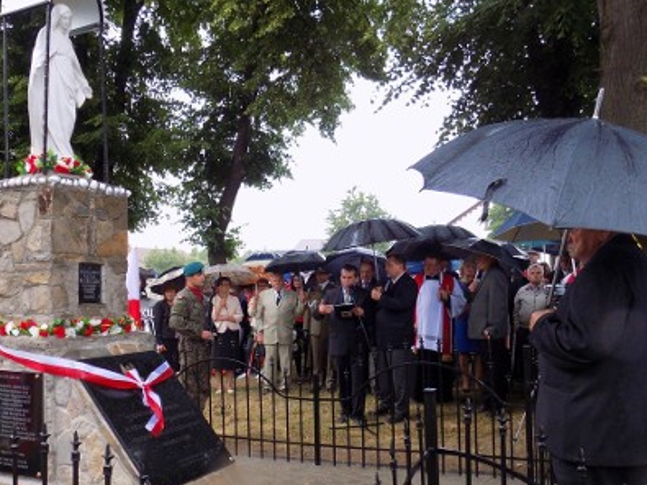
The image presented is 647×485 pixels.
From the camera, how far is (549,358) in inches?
124

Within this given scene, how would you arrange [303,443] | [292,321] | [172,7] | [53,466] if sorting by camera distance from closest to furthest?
1. [53,466]
2. [303,443]
3. [292,321]
4. [172,7]

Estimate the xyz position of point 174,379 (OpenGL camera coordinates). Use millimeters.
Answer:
(-1181, -1084, -5422)

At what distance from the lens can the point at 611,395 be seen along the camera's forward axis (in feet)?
9.83

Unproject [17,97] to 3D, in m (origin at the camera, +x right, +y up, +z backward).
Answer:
(-5.98, 2.82, -13.48)

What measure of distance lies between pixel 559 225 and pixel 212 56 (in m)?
16.3

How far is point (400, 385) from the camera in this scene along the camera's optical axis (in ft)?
28.1

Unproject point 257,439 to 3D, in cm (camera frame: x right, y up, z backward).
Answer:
(-68, -206, -715)

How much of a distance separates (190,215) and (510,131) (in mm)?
19878

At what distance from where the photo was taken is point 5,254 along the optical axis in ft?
16.8

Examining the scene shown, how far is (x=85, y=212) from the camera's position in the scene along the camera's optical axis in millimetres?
5255

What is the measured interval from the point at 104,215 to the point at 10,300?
3.16ft

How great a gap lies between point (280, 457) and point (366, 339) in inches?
104

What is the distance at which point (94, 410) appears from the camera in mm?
4562

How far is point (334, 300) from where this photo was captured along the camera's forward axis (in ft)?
31.6

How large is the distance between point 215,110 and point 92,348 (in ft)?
61.6

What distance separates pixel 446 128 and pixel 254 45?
4375mm

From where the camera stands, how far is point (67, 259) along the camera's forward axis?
5081 mm

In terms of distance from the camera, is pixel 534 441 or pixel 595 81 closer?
pixel 534 441

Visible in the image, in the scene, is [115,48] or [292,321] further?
[115,48]

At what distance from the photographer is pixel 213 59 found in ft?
58.3

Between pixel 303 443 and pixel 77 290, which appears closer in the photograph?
pixel 77 290

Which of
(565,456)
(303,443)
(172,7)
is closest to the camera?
(565,456)
